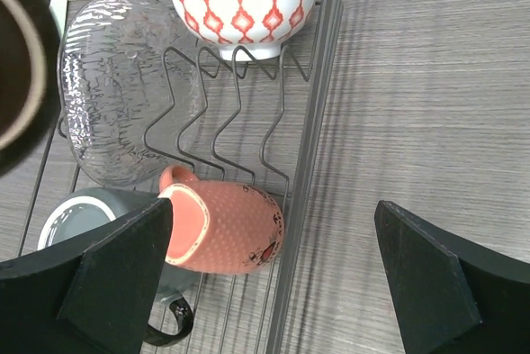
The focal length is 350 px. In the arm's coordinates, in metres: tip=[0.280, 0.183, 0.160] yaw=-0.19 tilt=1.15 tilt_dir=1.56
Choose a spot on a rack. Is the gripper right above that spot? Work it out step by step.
Rack: at (296, 210)
Where the gripper would land: (343, 229)
Offset right in the image ~ -0.006 m
Offset up in the image ~ 0.005 m
Image right, in the arm's axes = (cos(yaw), sin(yaw)) = (cos(-0.19), sin(-0.19)) = (0.982, -0.189)
Image up, in the arm's axes = (-sin(yaw), cos(yaw)) = (0.189, 0.982)
Move = offset right * image right + offset up * image up = -0.006 * (0.982, -0.189) + 0.005 * (0.189, 0.982) = (-0.005, 0.006) m
New position = tip + move = (0.280, 0.183) + (-0.005, 0.006) = (0.275, 0.189) m
Distance to move = sqrt((-0.005)**2 + 0.006**2) = 0.008 m
Lined up (within 0.02 m)? 0.008 < 0.02, so yes
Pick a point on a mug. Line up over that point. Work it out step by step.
Mug: at (228, 223)
Where the gripper would land: (343, 229)
Offset right in the image ~ -0.047 m
Offset up in the image ~ -0.002 m
Image right, in the arm's axes = (cos(yaw), sin(yaw)) = (cos(-0.19), sin(-0.19)) = (0.982, -0.189)
Image up, in the arm's axes = (-sin(yaw), cos(yaw)) = (0.189, 0.982)
Move = offset right * image right + offset up * image up = -0.047 * (0.982, -0.189) + (-0.002) * (0.189, 0.982) = (-0.047, 0.007) m
New position = tip + move = (0.280, 0.183) + (-0.047, 0.007) = (0.233, 0.190) m
Distance to move = sqrt((-0.047)**2 + 0.007**2) = 0.048 m
Lined up already (within 0.02 m)? 0.048 >= 0.02, so no
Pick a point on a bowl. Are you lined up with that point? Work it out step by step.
Bowl: at (256, 10)
Where the gripper would land: (343, 229)
Offset right in the image ~ -0.028 m
Offset up in the image ~ 0.132 m
Image right, in the arm's axes = (cos(yaw), sin(yaw)) = (cos(-0.19), sin(-0.19)) = (0.982, -0.189)
Image up, in the arm's axes = (-sin(yaw), cos(yaw)) = (0.189, 0.982)
Move = offset right * image right + offset up * image up = -0.028 * (0.982, -0.189) + 0.132 * (0.189, 0.982) = (-0.003, 0.135) m
New position = tip + move = (0.280, 0.183) + (-0.003, 0.135) = (0.277, 0.318) m
Distance to move = sqrt((-0.003)**2 + 0.135**2) = 0.135 m
Lined up (within 0.02 m)? 0.135 >= 0.02, so no
